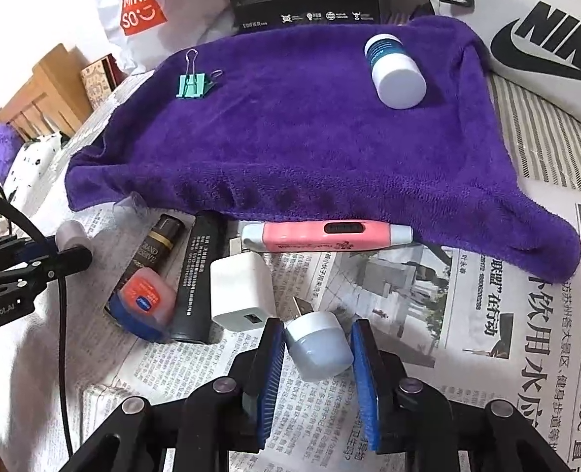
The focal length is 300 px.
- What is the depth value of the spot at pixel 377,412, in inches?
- 2.5 in
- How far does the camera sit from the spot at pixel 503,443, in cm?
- 4.3 cm
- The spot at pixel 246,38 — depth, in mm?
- 280 mm
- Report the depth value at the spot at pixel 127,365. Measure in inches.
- 5.9 in
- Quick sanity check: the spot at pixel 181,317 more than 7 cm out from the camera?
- yes
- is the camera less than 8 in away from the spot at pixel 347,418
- yes
